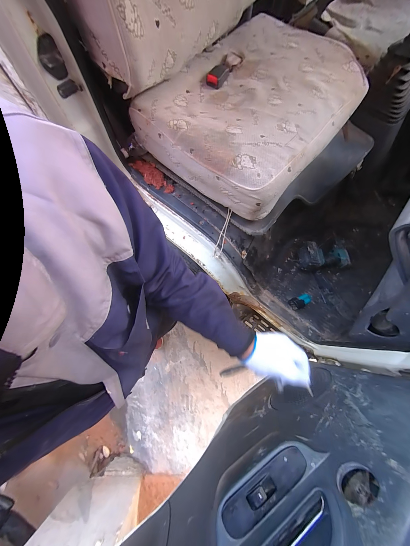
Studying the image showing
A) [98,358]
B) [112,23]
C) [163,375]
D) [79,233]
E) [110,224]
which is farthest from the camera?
[163,375]

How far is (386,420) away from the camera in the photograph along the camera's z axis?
296mm

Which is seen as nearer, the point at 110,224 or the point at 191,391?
the point at 110,224

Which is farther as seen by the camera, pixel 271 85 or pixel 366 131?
pixel 366 131

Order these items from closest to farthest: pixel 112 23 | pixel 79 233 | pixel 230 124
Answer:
pixel 79 233 → pixel 112 23 → pixel 230 124

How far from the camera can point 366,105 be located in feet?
2.124

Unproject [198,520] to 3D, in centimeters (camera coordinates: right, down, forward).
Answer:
(-1.2, 43.7, 33.7)

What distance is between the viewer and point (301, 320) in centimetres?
80.4

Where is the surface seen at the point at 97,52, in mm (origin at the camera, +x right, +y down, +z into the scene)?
(-252, -517, 447)

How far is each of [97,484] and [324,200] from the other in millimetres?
1740

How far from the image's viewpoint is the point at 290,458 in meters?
0.298

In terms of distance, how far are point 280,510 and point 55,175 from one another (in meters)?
0.492

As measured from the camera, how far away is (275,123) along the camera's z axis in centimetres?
51.6

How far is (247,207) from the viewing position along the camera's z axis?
0.542m

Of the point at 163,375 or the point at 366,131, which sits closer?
the point at 366,131

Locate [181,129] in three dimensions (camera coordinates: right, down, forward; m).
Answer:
(-0.063, -0.393, 0.522)

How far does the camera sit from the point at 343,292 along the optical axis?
82.7 centimetres

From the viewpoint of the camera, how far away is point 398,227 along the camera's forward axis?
0.376 meters

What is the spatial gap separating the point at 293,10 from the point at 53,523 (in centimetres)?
228.8

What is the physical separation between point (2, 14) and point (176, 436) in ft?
5.408

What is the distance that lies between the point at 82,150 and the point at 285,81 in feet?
2.335

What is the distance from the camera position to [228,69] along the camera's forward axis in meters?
0.619

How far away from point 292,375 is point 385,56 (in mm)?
982
